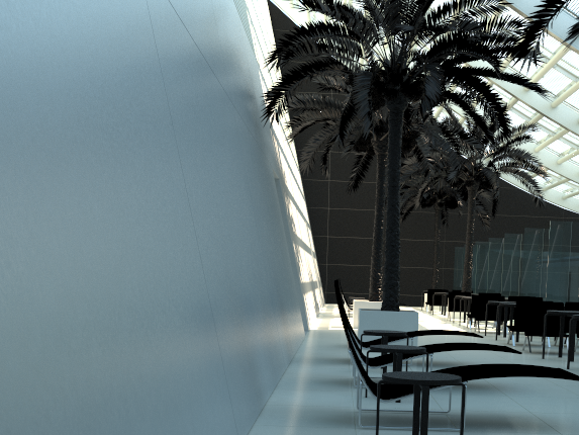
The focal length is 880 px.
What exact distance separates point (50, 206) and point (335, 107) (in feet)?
59.2

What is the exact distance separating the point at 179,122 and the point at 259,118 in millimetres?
9972

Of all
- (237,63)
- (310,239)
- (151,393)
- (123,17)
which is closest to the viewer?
(151,393)

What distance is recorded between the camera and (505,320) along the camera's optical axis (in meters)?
18.9

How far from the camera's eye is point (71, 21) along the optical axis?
393cm

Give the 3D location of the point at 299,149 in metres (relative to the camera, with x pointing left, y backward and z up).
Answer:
(-0.49, -40.33, 2.92)

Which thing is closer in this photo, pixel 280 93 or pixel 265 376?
pixel 265 376

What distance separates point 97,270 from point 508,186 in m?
37.8

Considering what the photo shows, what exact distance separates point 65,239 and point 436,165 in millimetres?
24073

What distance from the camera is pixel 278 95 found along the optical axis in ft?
49.4

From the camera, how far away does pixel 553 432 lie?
6.72 m

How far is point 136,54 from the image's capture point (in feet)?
17.5

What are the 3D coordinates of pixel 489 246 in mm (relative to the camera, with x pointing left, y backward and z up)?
(-6505, -28632, -888)

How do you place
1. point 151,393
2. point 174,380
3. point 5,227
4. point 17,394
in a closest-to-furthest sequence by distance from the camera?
point 17,394, point 5,227, point 151,393, point 174,380

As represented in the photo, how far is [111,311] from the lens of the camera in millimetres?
3464

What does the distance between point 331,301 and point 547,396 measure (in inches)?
1214

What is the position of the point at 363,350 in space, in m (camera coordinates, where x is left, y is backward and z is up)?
(-1.19, -14.32, -2.15)

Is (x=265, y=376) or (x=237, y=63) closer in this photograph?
(x=265, y=376)

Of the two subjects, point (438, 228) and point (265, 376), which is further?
point (438, 228)

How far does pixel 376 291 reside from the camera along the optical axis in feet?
68.7

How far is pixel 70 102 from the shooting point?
3604 mm

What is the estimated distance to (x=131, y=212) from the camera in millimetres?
4224

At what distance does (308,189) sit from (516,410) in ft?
106
